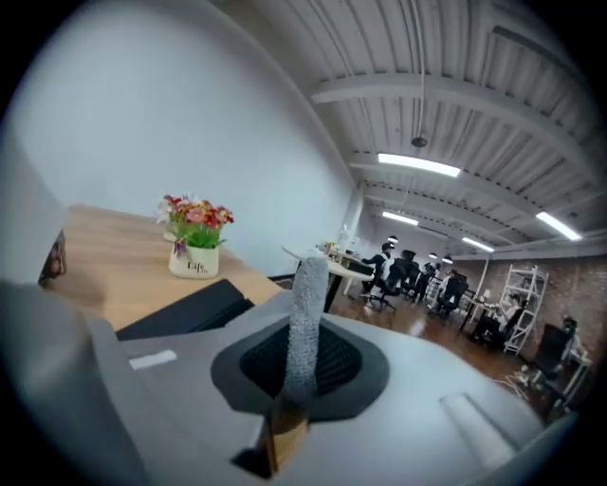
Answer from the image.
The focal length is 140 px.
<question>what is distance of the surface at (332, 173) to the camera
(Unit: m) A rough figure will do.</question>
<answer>2.69 meters</answer>
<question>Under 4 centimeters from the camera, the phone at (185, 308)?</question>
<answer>no</answer>
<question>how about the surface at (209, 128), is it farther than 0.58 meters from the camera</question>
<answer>yes</answer>
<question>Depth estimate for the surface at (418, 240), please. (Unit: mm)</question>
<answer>4320 millimeters</answer>
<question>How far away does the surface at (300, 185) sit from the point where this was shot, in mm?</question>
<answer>2084 millimeters</answer>
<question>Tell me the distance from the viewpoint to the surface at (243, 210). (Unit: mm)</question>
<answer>1501 millimeters</answer>
